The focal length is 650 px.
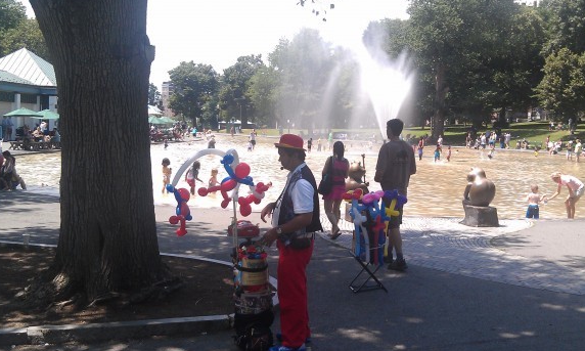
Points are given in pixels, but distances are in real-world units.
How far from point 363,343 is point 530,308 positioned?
2154 mm

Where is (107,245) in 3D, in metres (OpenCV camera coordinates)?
(-1.88, 0.71, 6.68)

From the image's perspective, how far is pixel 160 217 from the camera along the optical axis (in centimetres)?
1411

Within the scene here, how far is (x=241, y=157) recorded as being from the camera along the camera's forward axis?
42.6 meters

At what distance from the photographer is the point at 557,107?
2372 inches

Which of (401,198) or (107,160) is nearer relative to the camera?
(107,160)

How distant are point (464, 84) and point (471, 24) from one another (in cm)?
626

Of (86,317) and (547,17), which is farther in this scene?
(547,17)

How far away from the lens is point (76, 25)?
21.7ft

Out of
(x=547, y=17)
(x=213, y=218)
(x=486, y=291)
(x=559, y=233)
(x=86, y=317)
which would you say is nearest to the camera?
(x=86, y=317)

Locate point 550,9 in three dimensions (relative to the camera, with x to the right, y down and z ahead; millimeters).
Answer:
(26425, -16954, 65870)

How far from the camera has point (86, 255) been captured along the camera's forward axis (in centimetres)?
671

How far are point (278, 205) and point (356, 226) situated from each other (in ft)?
7.14

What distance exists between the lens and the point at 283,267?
541cm

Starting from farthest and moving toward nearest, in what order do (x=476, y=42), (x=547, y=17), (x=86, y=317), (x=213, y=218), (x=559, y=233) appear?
(x=547, y=17) > (x=476, y=42) > (x=213, y=218) > (x=559, y=233) > (x=86, y=317)

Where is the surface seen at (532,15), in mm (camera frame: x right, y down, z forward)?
(26411, -17568, 70945)

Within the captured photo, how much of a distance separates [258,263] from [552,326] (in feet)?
9.69

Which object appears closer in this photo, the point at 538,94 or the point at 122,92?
the point at 122,92

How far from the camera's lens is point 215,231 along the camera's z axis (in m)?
12.0

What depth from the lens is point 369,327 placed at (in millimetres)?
6227

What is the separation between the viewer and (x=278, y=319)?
6598mm

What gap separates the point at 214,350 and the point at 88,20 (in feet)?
11.4

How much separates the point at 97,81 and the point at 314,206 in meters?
2.72
